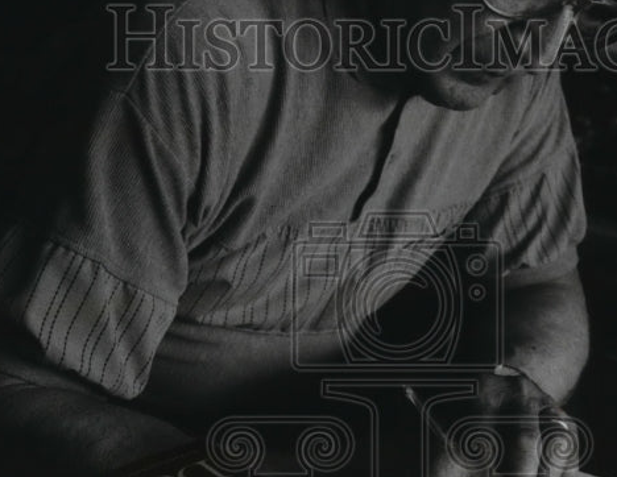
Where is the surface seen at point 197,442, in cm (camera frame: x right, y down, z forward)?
(-9, 16, 89)

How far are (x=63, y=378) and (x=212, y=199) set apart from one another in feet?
0.66

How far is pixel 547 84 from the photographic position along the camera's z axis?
49.2 inches

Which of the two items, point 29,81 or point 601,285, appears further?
point 601,285

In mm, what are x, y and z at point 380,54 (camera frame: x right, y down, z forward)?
(69, -174, 1061)

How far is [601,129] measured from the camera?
1.53 meters

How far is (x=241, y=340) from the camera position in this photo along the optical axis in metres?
1.10

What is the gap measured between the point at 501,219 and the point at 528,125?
0.11m

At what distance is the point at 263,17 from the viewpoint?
1005 millimetres

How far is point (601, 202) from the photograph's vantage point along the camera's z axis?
142cm

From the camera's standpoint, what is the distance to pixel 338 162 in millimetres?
1072

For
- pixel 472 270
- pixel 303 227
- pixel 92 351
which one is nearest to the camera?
pixel 92 351

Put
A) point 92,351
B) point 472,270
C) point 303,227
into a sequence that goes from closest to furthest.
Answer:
point 92,351 → point 303,227 → point 472,270

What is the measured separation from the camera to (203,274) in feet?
3.44

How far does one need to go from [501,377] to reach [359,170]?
0.28 m

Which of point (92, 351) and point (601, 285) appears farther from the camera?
point (601, 285)

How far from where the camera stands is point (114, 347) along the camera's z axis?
0.93 meters

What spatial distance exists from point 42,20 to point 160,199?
0.19 meters

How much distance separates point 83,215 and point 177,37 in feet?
0.56

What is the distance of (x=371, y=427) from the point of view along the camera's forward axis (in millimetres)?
1085

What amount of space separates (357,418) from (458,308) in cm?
21

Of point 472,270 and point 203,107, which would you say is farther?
point 472,270

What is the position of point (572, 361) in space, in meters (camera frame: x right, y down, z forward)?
(0.29, 0.13, 1.19)
